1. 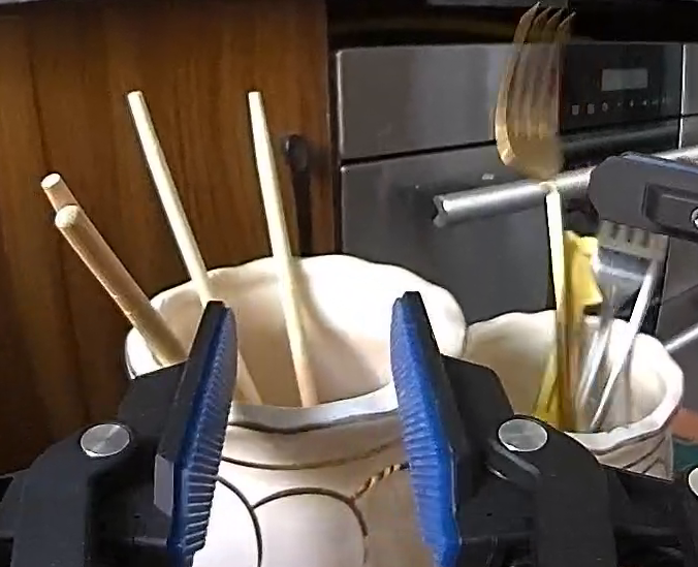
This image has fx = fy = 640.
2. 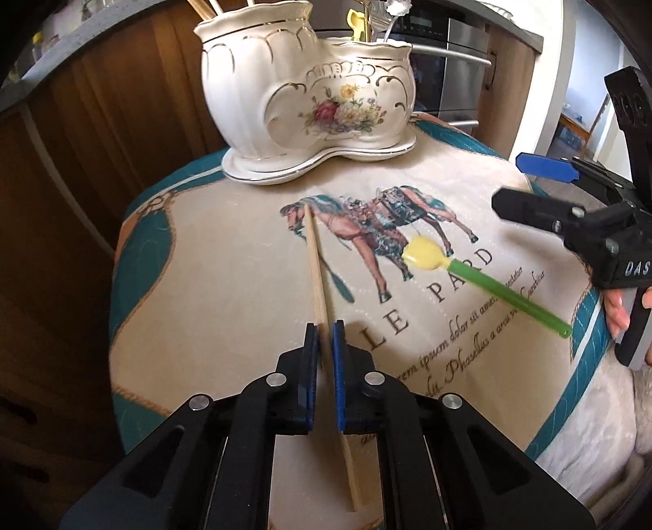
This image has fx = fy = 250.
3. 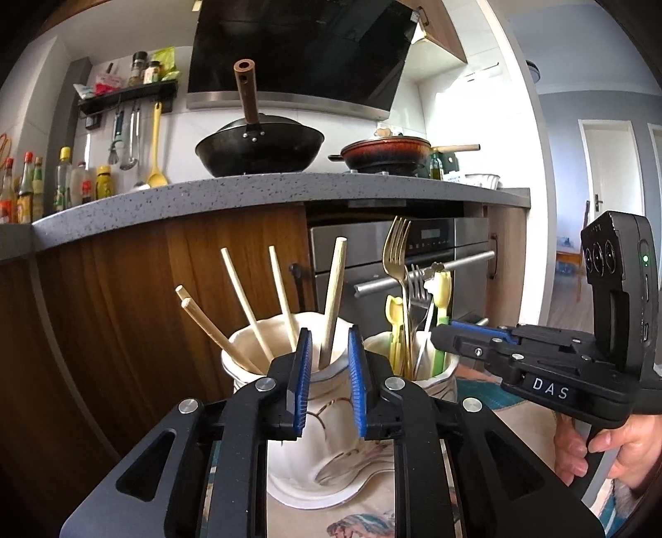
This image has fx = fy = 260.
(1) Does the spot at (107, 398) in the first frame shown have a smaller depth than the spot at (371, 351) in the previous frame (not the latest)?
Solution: Nope.
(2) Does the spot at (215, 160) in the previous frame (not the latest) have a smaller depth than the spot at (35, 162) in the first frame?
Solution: Yep.
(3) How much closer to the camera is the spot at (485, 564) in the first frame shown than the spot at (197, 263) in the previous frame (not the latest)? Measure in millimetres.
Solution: 90
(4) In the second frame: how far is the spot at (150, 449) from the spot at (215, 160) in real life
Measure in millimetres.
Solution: 266
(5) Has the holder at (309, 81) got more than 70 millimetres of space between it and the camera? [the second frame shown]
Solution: Yep.
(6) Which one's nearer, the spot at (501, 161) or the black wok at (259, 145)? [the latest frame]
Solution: black wok at (259, 145)
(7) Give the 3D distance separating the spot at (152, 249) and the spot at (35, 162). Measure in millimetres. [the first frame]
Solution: 89
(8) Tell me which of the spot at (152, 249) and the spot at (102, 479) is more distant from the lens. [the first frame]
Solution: spot at (152, 249)
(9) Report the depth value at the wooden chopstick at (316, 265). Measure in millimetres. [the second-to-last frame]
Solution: 154
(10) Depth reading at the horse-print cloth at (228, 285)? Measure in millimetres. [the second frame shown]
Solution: 149
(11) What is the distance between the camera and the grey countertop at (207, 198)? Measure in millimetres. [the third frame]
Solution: 289
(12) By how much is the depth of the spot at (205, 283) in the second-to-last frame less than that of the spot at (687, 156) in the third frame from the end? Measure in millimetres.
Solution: 381
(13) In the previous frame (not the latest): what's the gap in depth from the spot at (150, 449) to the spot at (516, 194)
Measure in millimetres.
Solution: 52
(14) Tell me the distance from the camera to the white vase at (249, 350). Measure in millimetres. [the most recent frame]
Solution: 154
